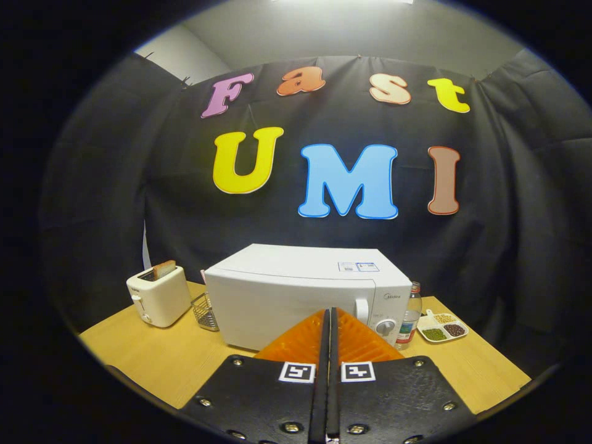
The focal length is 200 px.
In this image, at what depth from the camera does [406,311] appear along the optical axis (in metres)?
0.300

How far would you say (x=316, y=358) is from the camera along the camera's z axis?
7.7 centimetres

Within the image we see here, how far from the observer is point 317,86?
2.222 feet

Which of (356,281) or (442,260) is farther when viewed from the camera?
(442,260)

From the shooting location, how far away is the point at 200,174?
2.566ft

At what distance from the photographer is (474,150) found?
50.9 centimetres

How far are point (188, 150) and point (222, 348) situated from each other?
0.905 meters

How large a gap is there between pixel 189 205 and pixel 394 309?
85.1 centimetres

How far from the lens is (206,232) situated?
2.574ft

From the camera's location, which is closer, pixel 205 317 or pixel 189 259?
pixel 205 317

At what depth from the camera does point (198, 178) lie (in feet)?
2.571

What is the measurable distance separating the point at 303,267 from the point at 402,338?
29.7cm

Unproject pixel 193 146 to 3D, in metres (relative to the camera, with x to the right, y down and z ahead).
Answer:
(-0.495, -0.400, 0.800)

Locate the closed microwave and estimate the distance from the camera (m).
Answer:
[304,290], 0.316 m

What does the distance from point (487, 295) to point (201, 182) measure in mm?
1297

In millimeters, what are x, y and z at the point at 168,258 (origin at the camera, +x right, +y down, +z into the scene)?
(-630, 185, 827)

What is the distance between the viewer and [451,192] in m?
0.565
